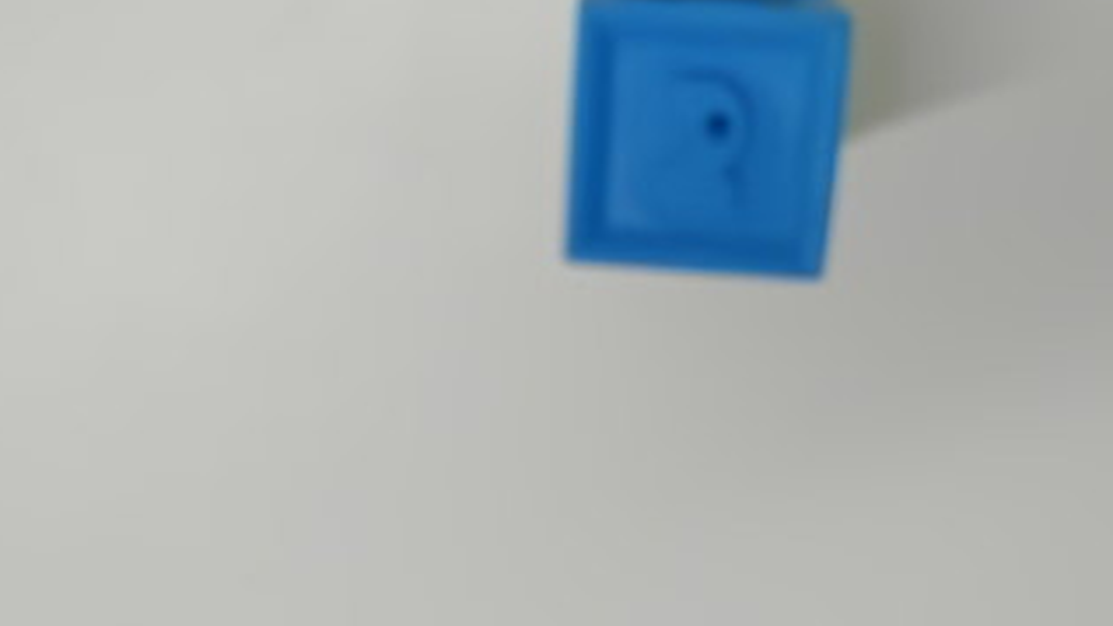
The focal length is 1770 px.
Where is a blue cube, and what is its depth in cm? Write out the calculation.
Pixel: (712, 85)
Edge pixels: (576, 114), (842, 133)
Apparent size = sqrt((842 - 576)**2 + (133 - 114)**2) = 267 px
Real size ~ 5.3 cm
Distance from the camera = focal length * real size / apparent size = 1770 * 5.3 / 267 = 35.1 cm
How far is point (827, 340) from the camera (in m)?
0.47
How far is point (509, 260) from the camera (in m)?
0.47
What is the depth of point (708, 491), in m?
0.49
